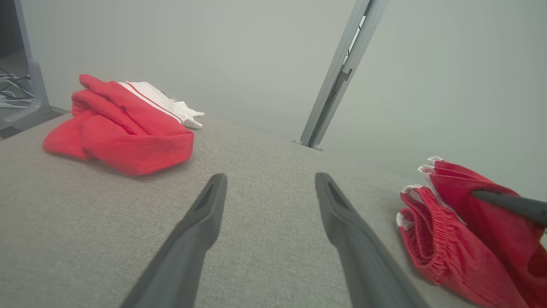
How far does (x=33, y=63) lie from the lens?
673 millimetres

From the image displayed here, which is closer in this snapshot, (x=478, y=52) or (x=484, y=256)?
(x=484, y=256)

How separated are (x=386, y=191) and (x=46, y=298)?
0.422 metres

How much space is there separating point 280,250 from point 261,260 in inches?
0.86

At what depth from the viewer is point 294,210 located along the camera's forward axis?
0.275 meters

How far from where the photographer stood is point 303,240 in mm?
241

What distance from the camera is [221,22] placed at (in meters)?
0.574

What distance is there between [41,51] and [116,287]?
88.6cm

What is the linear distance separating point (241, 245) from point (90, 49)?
77.6 cm

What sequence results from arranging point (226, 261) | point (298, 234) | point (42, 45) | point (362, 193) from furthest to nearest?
point (42, 45) > point (362, 193) > point (298, 234) > point (226, 261)

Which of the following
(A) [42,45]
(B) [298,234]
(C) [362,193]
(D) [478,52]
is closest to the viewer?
(B) [298,234]

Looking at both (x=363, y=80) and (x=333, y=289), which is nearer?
(x=333, y=289)

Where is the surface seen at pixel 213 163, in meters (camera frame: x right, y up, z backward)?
(-0.082, -0.013, -0.308)

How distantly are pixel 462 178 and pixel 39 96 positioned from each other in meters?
1.164

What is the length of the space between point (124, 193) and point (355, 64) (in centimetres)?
61.2

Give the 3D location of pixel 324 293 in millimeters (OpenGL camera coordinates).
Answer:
(46, -125, -202)

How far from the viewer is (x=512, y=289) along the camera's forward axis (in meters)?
0.214

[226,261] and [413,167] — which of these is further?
[413,167]

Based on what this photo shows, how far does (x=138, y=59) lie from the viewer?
644mm

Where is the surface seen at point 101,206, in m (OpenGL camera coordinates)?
(-0.163, -0.050, -0.210)

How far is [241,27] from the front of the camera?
22.77 inches

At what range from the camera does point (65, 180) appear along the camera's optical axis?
0.223 m

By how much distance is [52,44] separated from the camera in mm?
638
